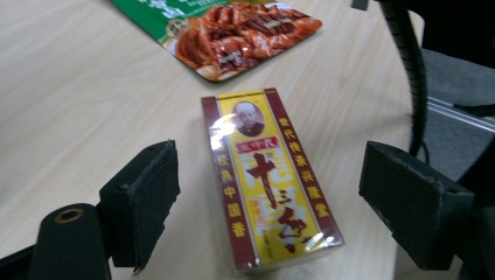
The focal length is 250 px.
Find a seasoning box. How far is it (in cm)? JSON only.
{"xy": [280, 222], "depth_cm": 13.5}
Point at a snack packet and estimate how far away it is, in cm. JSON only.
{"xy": [222, 34], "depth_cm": 25.4}
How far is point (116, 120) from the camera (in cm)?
19.8
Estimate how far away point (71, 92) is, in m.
0.213
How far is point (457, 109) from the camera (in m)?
1.161
